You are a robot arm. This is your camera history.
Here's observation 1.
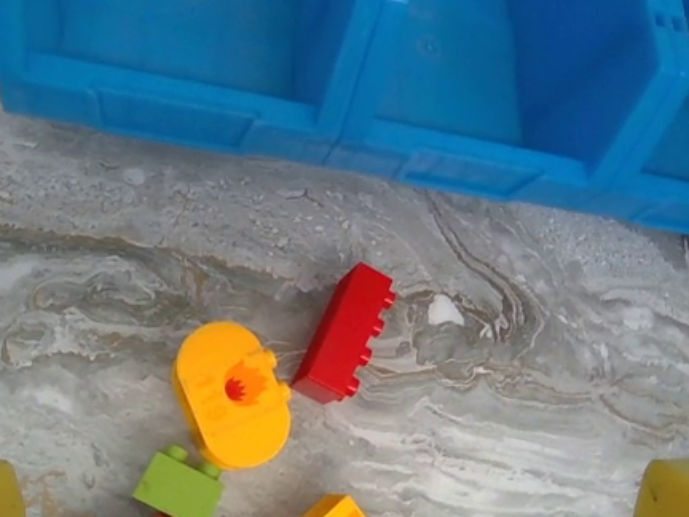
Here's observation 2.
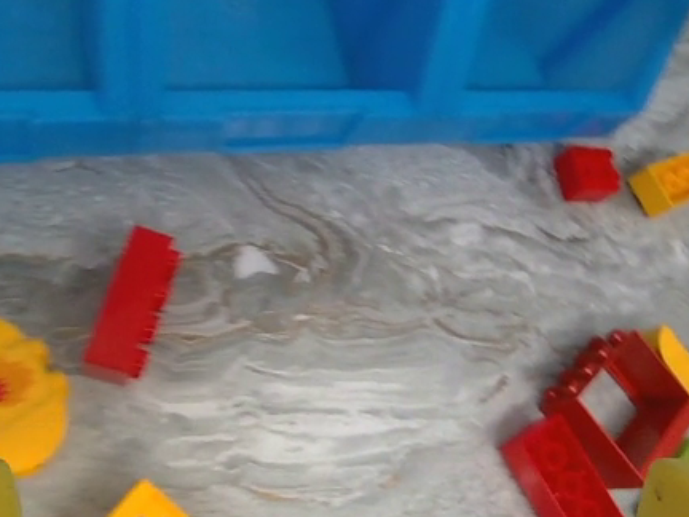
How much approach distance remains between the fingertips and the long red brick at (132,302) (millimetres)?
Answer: 160 mm
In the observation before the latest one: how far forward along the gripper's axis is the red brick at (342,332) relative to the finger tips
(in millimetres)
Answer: 177 mm
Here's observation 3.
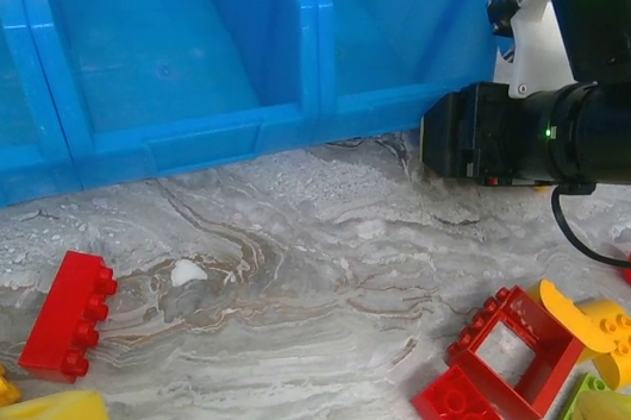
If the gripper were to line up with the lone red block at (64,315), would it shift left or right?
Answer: Left
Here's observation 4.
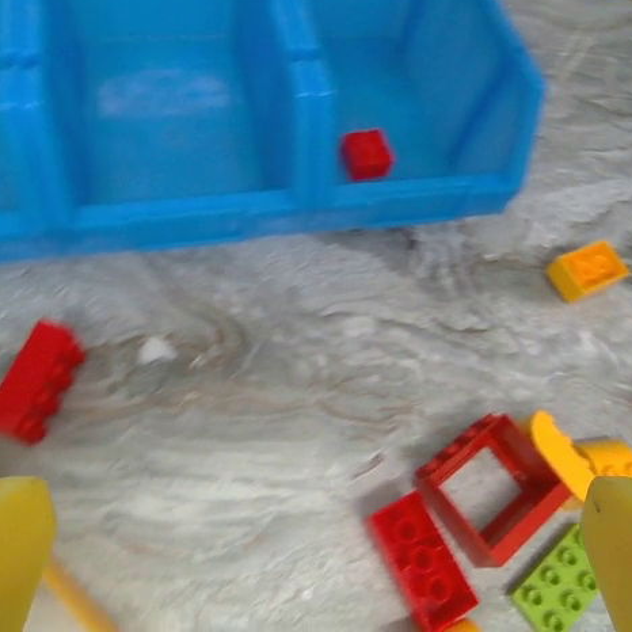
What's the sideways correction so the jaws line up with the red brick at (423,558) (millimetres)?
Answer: Right 59 mm
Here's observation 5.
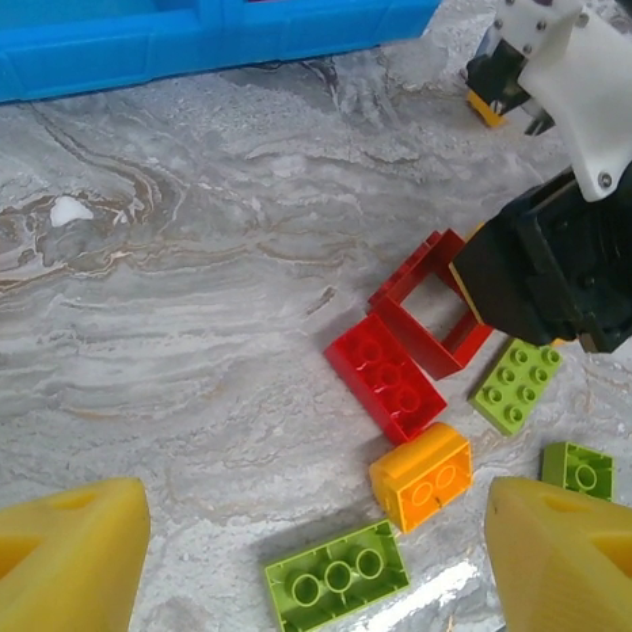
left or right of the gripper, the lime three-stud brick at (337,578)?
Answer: Right
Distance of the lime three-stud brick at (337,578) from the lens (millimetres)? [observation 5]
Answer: 244 mm
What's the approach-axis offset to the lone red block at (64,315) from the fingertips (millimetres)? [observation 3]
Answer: 126 mm
